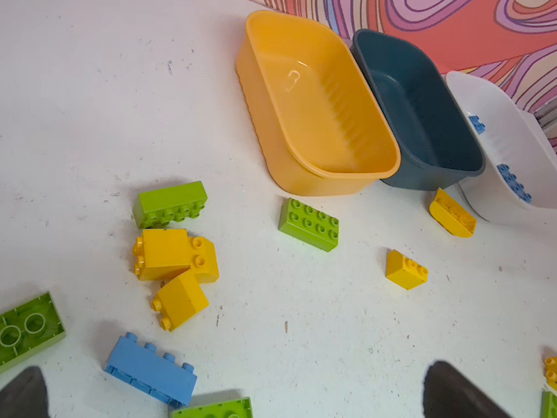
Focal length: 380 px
If you had to nudge the blue lego at (154, 374) out of the gripper's reach, which direction, right or left, in the camera frame would you nudge it? Format: JSON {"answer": "left"}
Which direction, left or right, should a viewer glance to move from the blue lego at (154, 374) over to the green lego at (307, 224) in this picture? Format: JSON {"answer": "right"}
Suppose a laser rangefinder on the camera measures both. Which reflection returns later, the blue lego at (154, 374) or the green lego at (307, 224)? Format: JSON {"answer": "the green lego"}
If objects are stored in an array ordered by image column, with index 0 at the left, which gets index 0: the green brick at (27, 329) or the green lego at (307, 224)? Format: JSON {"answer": "the green brick"}
Pushed sideways the short way to the frame's border, which border does the green brick at (27, 329) hit, right or left? Format: JSON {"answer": "left"}
